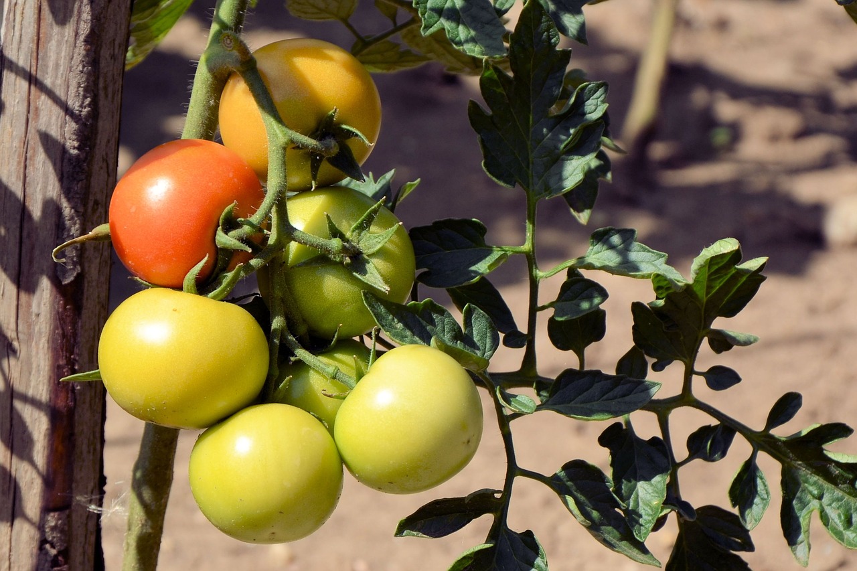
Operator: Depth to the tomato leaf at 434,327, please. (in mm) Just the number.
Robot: 515
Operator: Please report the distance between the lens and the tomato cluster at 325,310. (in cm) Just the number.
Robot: 51.3
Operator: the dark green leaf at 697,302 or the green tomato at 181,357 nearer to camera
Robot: green tomato
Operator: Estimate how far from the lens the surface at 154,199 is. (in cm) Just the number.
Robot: 48.6
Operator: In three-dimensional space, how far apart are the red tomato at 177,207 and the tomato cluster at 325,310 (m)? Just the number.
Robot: 0.075
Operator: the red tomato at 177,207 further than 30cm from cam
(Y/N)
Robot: Y
